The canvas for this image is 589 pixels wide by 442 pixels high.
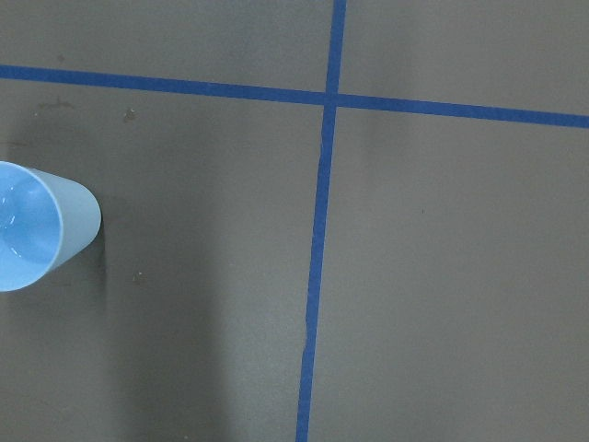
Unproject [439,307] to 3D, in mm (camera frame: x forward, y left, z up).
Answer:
(351, -120, -72)

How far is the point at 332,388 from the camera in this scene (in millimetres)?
352

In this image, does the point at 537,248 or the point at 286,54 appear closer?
the point at 286,54

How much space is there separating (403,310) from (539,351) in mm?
124

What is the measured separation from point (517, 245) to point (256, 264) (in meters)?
0.215

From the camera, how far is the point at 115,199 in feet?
1.084

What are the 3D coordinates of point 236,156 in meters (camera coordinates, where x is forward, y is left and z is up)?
(0.332, 0.046, 0.050)

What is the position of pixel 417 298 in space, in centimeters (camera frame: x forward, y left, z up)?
(34.9, -10.1, -6.5)

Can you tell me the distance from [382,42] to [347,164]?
0.098 metres

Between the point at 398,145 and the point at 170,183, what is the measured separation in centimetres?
18.2

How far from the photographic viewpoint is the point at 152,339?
34.1 cm

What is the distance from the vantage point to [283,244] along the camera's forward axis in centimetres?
34.0

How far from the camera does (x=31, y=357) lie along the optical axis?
338 mm

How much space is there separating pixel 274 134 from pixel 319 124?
0.036 meters

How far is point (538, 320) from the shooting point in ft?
1.169

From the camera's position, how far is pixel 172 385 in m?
0.345

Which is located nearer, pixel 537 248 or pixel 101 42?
pixel 101 42

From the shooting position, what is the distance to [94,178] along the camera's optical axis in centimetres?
32.8

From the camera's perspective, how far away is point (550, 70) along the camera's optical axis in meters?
0.339

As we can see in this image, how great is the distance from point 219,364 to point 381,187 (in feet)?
0.637
